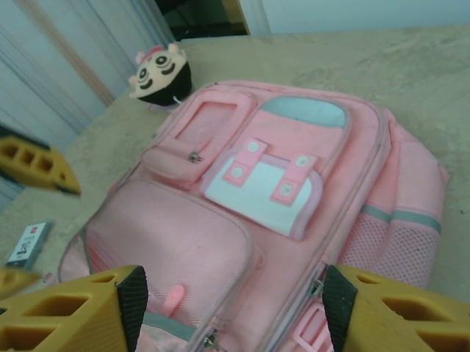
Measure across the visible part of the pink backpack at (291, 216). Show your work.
True size ≈ 35.0 cm
Edges: (94, 215), (439, 218)
Size in the image = √((439 − 94)² + (218 − 215)²) = 345 px
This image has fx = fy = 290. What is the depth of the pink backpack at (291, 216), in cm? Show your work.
Depth = focal length × true size ÷ size in the image = 290 × 35.0 ÷ 345 = 29.4 cm
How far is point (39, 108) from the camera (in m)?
0.654
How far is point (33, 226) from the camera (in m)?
0.500
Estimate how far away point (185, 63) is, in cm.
55.4
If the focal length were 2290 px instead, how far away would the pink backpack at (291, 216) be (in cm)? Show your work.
Depth = focal length × true size ÷ size in the image = 2290 × 35.0 ÷ 345 = 232.3 cm
